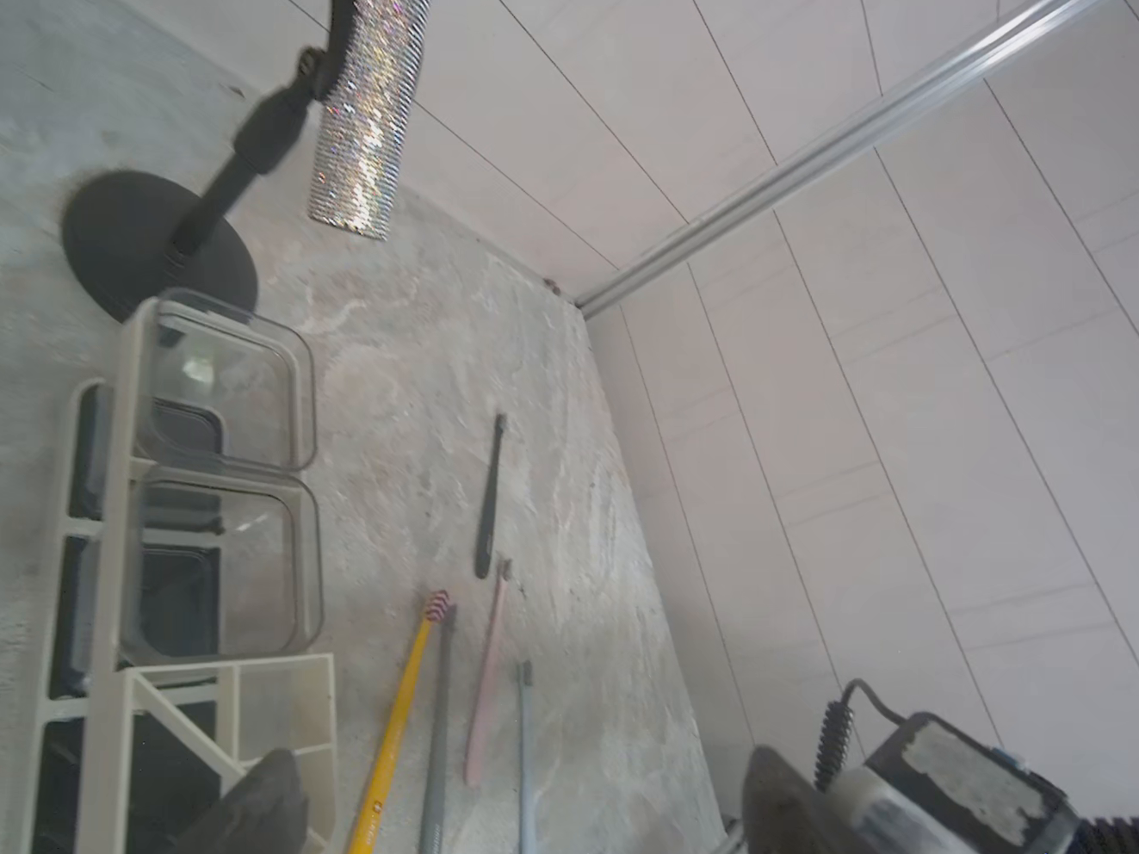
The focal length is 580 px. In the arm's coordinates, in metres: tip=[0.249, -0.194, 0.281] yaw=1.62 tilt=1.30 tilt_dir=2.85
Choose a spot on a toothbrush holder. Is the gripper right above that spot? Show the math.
Toothbrush holder: at (116, 578)
Going straight down, the gripper lands at: (108, 843)
Offset right in the image ≈ -0.026 m
Offset up in the image ≈ 0.075 m
Image right, in the arm's axes = (cos(yaw), sin(yaw)) = (cos(1.62), sin(1.62)) = (-0.049, 0.999)
Image up, in the arm's axes = (-sin(yaw), cos(yaw)) = (-0.999, -0.049)
Move = offset right × image right + offset up × image up = -0.026 × (-0.049, 0.999) + 0.075 × (-0.999, -0.049) = (-0.074, -0.030) m
New position = tip + move = (0.249, -0.194) + (-0.074, -0.030) = (0.175, -0.224) m
Length of the move = √((-0.074)² + (-0.030)²) = 0.080 m
Lined up (within 0.02 m)? 0.080 ≥ 0.02, so no
